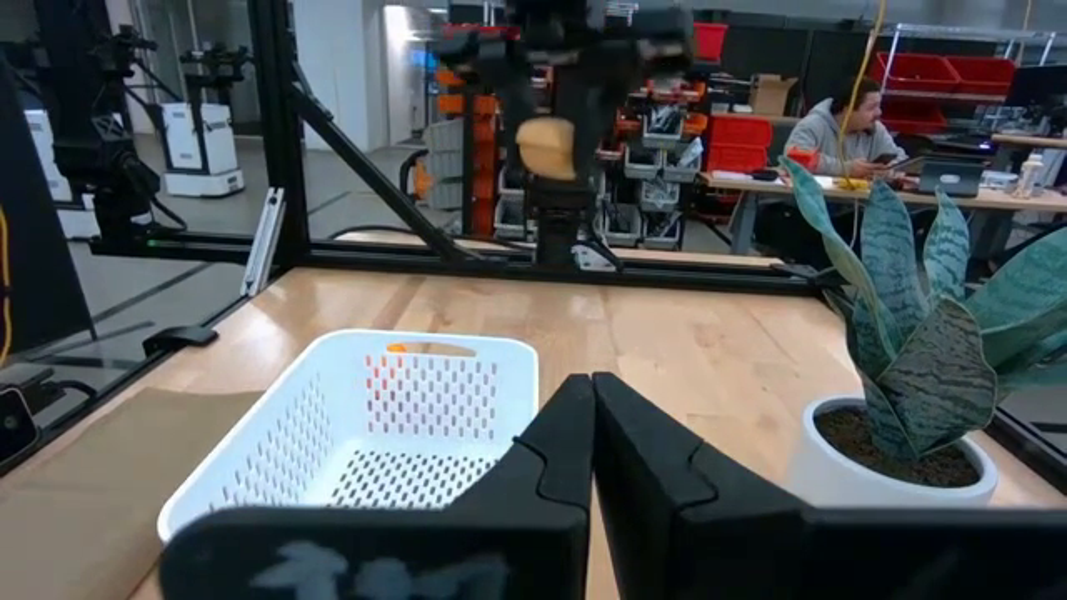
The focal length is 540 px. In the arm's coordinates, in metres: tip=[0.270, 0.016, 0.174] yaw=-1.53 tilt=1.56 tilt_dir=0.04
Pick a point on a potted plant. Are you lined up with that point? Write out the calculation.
Potted plant: pixel (951, 350)
Spot straight below the gripper: below the image
Offset right in the image ≈ 0.171 m
Offset up in the image ≈ 0.111 m
Image right, in the arm's axes = (cos(yaw), sin(yaw)) = (cos(-1.53), sin(-1.53)) = (0.041, -0.999)
Image up, in the arm's axes = (-sin(yaw), cos(yaw)) = (0.999, 0.041)
Move = offset right * image right + offset up * image up = 0.171 * (0.041, -0.999) + 0.111 * (0.999, 0.041) = (0.118, -0.166) m
Goal = tip + move = (0.270, 0.016) + (0.118, -0.166) = (0.388, -0.150) m
Distance to move = sqrt(0.118^2 + (-0.166)^2) = 0.204 m
Lined up (within 0.02 m)? 0.204 >= 0.02, so no
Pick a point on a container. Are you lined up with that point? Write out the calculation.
Container: pixel (387, 419)
Spot straight below the gripper: below the image
Offset right in the image ≈ -0.106 m
Offset up in the image ≈ 0.228 m
Image right, in the arm's axes = (cos(yaw), sin(yaw)) = (cos(-1.53), sin(-1.53)) = (0.041, -0.999)
Image up, in the arm's axes = (-sin(yaw), cos(yaw)) = (0.999, 0.041)
Move = offset right * image right + offset up * image up = -0.106 * (0.041, -0.999) + 0.228 * (0.999, 0.041) = (0.223, 0.115) m
Goal = tip + move = (0.270, 0.016) + (0.223, 0.115) = (0.493, 0.131) m
Distance to move = sqrt(0.223^2 + 0.115^2) = 0.251 m
Lined up (within 0.02 m)? 0.251 >= 0.02, so no
